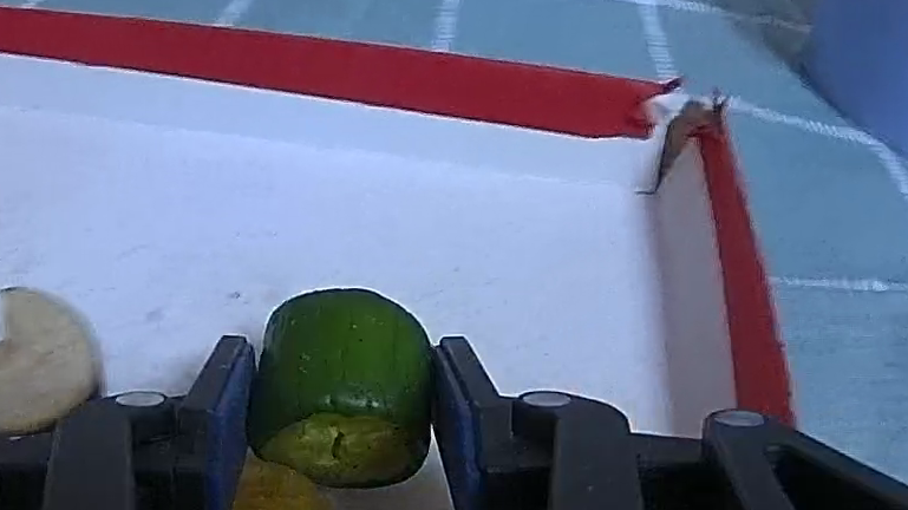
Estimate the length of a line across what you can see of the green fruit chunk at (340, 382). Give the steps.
True size ~ 3.1 cm
Edge pixels: (340, 289), (340, 486)
Size in pixels = 486 - 289 = 197 px
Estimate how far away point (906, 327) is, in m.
0.211
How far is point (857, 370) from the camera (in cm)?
19.8
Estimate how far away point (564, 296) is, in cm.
21.8
